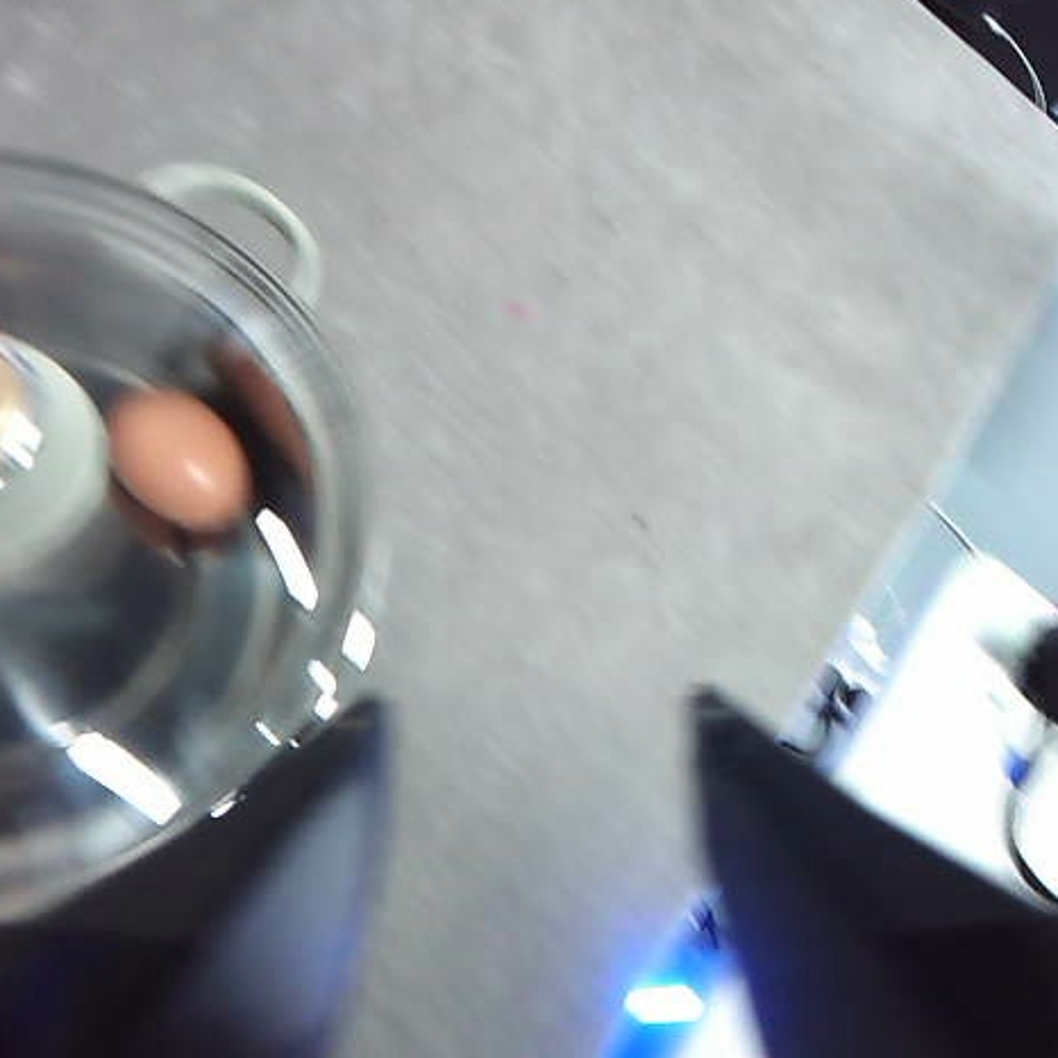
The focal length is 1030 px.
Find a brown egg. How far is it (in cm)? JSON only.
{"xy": [180, 462], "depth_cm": 38.7}
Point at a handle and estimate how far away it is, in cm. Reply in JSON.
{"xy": [185, 182], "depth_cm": 38.4}
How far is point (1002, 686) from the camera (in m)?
0.570
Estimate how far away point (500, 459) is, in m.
0.521
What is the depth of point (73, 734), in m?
0.386
